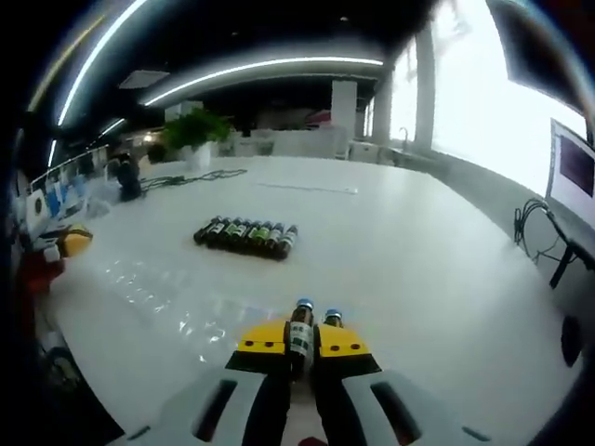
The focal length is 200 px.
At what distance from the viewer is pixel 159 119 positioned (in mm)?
4004

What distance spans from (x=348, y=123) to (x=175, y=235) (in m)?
5.35

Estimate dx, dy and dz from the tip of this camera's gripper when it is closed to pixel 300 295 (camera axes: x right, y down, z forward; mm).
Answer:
(-18, 15, 66)

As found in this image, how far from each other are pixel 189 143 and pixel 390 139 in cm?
374.6

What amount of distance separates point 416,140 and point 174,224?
284.8cm

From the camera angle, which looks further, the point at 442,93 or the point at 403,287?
the point at 442,93

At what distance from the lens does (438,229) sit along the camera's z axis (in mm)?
330

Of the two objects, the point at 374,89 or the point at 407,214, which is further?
the point at 374,89

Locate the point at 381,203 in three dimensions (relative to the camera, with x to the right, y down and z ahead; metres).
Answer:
(0.180, -0.060, 0.448)

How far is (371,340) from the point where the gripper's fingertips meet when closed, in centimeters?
6.5

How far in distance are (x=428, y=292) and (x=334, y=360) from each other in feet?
0.59

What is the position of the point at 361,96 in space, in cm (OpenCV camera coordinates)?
(151.3, -368.3, 443.1)

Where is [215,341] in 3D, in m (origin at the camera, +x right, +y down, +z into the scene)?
(-0.080, 0.099, 0.136)

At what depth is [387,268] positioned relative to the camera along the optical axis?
0.23 m

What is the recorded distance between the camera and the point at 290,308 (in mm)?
178

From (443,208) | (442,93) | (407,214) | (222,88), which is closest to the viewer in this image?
(407,214)

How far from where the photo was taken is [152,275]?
7.77 inches

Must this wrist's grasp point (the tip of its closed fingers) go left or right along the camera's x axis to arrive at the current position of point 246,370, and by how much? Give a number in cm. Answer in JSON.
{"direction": "left", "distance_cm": 3.4}

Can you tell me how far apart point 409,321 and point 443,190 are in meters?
0.67

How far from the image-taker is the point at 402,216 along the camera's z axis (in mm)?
381

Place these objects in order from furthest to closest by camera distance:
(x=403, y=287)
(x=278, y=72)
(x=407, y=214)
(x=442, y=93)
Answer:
(x=278, y=72), (x=442, y=93), (x=407, y=214), (x=403, y=287)

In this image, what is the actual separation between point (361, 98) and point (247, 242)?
5.78m

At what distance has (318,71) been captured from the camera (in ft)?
11.86

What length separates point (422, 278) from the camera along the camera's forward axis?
21.2 centimetres

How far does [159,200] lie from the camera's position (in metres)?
0.46

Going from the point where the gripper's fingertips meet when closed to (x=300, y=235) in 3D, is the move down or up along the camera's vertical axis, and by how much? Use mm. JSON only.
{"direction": "up", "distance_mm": 43}
